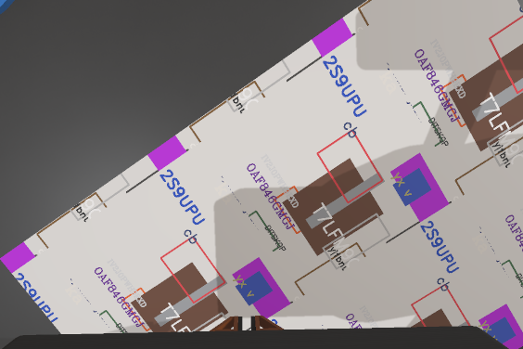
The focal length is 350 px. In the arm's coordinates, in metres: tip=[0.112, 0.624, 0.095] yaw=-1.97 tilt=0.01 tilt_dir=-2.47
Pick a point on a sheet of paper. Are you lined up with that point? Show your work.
Sheet of paper: at (355, 194)
Where the gripper would land: (245, 285)
Error right in the picture ≈ 0.061 m
Error up in the picture ≈ 0.049 m
Picture right, in the arm's axes = (cos(yaw), sin(yaw)) = (cos(-1.97), sin(-1.97)) = (-0.389, -0.921)
Picture up, in the arm's axes = (-sin(yaw), cos(yaw)) = (0.921, -0.389)
Move = error right × picture right + error up × picture up = 0.061 × (-0.389, -0.921) + 0.049 × (0.921, -0.389) = (0.021, -0.075) m
Goal = tip + move = (0.112, 0.624) + (0.021, -0.075) = (0.133, 0.549) m
Length of the move = √(0.021² + (-0.075)²) = 0.078 m
Lined up (within 0.02 m)? 0.078 ≥ 0.02, so no
